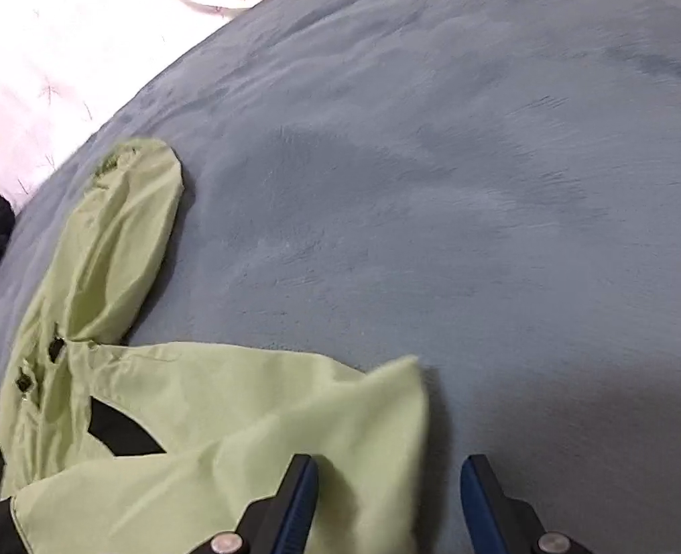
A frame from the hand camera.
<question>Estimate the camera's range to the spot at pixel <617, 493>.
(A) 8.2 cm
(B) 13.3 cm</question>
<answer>A</answer>
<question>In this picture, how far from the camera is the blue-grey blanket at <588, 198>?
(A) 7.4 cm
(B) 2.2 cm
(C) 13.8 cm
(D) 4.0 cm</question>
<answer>C</answer>
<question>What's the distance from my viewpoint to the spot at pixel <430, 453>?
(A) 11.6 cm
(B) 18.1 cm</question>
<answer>A</answer>
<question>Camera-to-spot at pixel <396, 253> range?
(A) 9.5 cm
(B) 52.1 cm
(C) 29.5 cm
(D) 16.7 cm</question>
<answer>D</answer>
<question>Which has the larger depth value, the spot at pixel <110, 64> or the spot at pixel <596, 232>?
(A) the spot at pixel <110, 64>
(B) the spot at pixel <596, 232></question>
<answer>A</answer>
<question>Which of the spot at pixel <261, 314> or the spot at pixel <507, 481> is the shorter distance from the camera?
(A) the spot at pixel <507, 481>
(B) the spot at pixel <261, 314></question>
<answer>A</answer>
